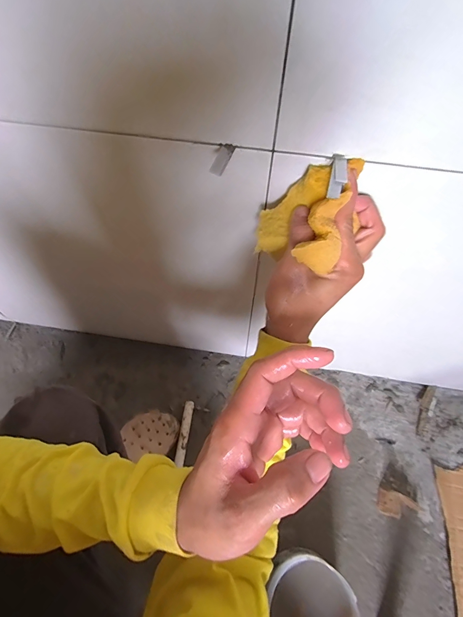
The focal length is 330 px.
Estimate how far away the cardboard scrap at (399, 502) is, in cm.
67.9
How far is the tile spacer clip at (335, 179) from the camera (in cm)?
26.9
